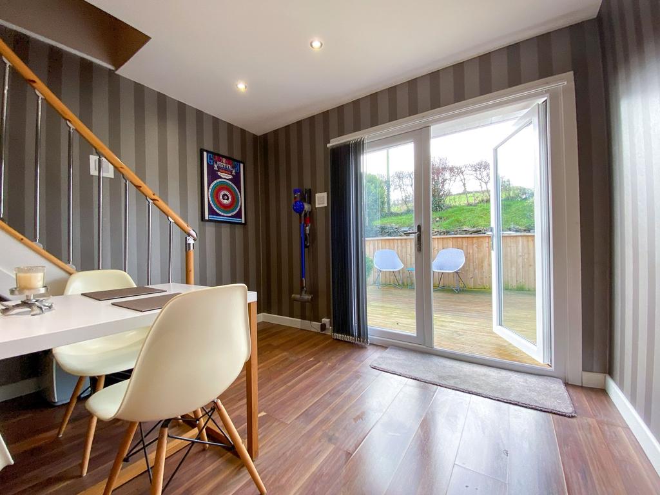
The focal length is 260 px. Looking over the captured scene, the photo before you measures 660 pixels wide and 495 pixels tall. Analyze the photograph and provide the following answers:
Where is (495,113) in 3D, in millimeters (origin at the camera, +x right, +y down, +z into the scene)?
(1308, -1059, 2016)

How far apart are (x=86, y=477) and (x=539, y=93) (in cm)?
331

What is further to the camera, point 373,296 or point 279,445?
point 373,296

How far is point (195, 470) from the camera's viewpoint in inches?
43.6

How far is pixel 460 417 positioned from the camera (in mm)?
1421

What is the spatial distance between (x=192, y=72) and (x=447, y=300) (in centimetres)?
402

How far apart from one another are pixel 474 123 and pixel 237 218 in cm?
267

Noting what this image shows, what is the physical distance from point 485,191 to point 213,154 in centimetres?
322

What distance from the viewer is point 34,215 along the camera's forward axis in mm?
1800

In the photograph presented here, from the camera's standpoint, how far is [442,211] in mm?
2982

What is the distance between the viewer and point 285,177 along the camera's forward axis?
10.3 feet

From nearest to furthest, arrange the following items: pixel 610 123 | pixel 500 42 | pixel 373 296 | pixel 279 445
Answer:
pixel 279 445, pixel 610 123, pixel 500 42, pixel 373 296

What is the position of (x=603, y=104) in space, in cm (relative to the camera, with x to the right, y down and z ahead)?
(174, -91, 162)

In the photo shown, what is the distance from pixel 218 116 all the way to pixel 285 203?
122 centimetres

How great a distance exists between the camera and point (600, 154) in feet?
5.34

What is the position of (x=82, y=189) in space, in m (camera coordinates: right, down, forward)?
(-1.95, -0.46, 2.02)

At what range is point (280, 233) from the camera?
319 centimetres

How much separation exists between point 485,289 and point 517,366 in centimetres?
204

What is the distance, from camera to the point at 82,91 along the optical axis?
2.04 meters

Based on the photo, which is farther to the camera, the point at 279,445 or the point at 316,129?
the point at 316,129

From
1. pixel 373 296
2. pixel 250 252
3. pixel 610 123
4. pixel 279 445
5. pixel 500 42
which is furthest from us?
pixel 250 252

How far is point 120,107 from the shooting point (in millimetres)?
2230

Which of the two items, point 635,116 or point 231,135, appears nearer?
point 635,116
